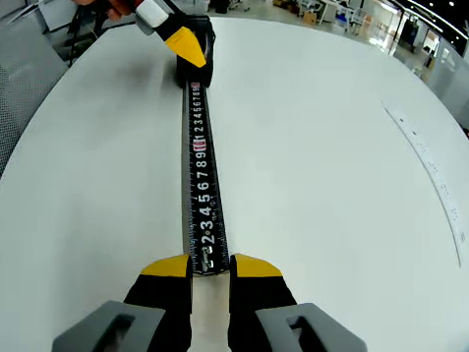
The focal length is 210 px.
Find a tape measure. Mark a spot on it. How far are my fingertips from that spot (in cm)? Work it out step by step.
Where the fingertips would meet: pixel (218, 247), depth ≈ 12.5 cm
Tape measure: pixel (202, 191), depth ≈ 13.9 cm
Forward = object depth - fingertip depth = 13.9 - 12.5 = 1.4 cm
Right of the fingertips ≈ -1.1 cm
Down from the fingertips ≈ -3.6 cm
Total distance = √(forward² + right² + down²) = √(1.4² + (-1.1)² + (-3.6)²) = 4.0 cm
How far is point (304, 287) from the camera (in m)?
0.112
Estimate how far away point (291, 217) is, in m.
0.146
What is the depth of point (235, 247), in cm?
13.3
